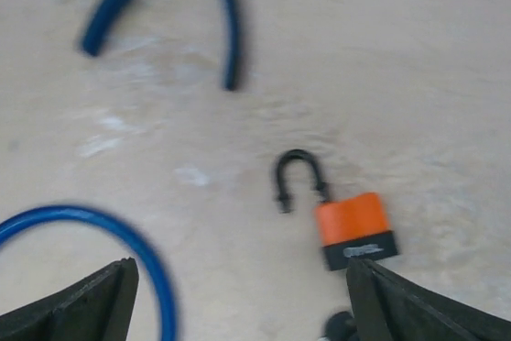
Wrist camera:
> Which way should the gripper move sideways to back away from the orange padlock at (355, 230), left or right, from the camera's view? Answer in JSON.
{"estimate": "left"}
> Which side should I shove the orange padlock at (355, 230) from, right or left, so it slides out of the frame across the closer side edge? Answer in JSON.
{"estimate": "left"}
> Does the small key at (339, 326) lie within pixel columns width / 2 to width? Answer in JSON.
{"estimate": "yes"}
